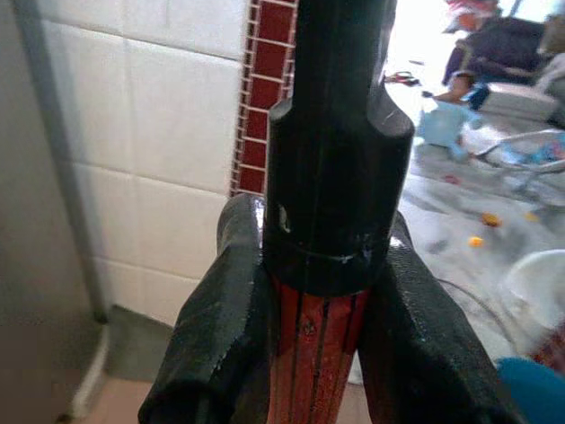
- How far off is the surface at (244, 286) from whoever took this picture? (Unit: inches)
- About 2.4 inches
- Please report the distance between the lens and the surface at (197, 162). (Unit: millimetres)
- About 618 millimetres
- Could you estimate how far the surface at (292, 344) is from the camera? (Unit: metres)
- About 0.075 metres
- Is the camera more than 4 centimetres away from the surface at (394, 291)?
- Yes
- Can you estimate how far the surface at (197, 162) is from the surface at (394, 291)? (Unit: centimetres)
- About 58.7 centimetres
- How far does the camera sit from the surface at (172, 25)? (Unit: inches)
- About 19.5 inches
